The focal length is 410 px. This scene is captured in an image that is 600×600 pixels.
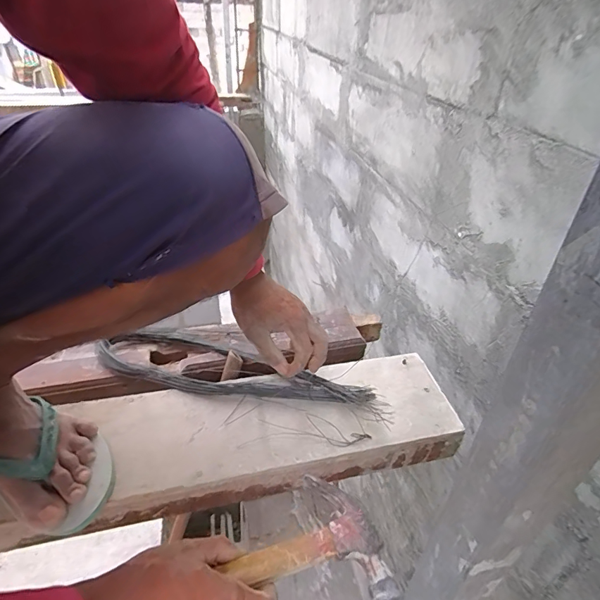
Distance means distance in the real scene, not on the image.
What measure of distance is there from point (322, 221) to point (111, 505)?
1.304 meters

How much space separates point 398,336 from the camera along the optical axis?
101.9 cm

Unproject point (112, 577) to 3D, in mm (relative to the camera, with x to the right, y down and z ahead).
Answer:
(-143, 212, 310)

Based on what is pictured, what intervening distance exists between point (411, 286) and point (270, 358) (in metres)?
0.526

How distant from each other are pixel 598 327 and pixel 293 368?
1.349 ft

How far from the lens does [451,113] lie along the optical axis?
0.702 m

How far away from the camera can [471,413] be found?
0.751m

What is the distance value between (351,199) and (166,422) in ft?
2.984

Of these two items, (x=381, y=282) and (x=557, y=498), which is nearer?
(x=557, y=498)

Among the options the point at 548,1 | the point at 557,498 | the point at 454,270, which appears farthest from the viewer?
the point at 454,270

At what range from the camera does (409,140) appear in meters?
0.859

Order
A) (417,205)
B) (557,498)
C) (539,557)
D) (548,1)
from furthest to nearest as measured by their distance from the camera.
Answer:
(417,205), (539,557), (548,1), (557,498)

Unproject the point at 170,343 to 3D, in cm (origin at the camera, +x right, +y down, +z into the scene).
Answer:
(-22.2, 7.4, 69.6)

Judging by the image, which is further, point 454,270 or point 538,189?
point 454,270

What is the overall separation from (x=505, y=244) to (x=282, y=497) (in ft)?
1.604

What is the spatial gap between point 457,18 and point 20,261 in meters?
0.712

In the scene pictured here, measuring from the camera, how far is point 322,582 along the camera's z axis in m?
0.460

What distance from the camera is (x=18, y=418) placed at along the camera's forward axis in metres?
0.449

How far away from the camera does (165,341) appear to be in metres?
0.696

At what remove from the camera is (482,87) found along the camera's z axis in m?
0.615

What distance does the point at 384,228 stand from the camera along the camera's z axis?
1035 millimetres

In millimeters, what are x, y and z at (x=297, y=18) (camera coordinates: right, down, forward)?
(-10, -1121, 1617)

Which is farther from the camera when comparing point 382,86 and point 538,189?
point 382,86
